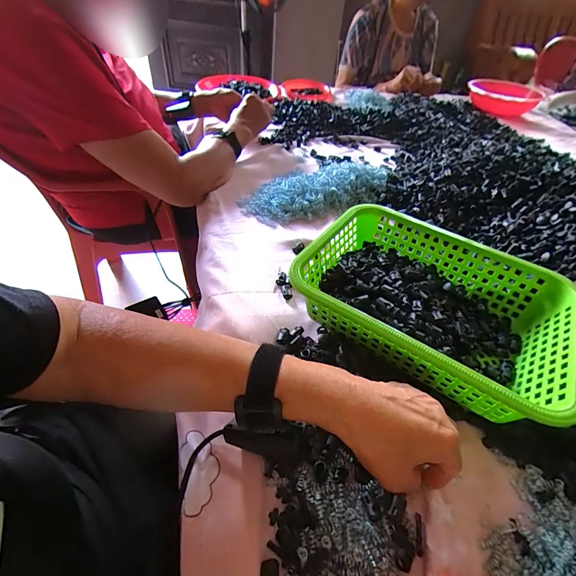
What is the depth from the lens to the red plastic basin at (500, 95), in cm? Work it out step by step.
Edges: (468, 89), (543, 98)
Real size parallel to the image plane ≈ 26.4 cm
Apparent size = √((543 − 468)² + (98 − 89)²) = 76 px
Focal length ≈ 320 px
Depth = focal length × real size / apparent size = 320 × 26.4 / 76 = 111.2 cm
